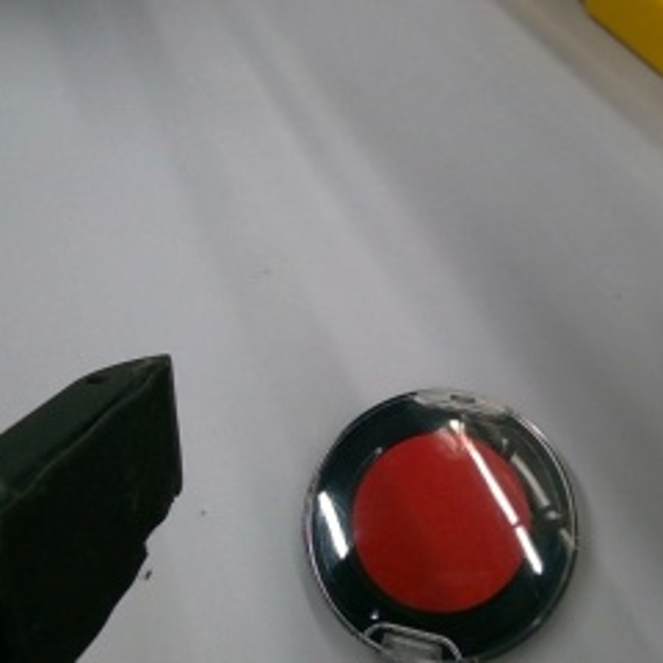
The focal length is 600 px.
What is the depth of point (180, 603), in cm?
13.7
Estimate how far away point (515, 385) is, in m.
0.161
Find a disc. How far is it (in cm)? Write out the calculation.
Location: (443, 523)
Endpoints: (308, 524), (575, 524)
Size in the image = 575 - 308 = 267 px
Physical size: about 6.1 cm
Distance = focal length * physical size / size in the image = 600 * 6.1 / 267 = 13.7 cm
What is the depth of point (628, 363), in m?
0.162
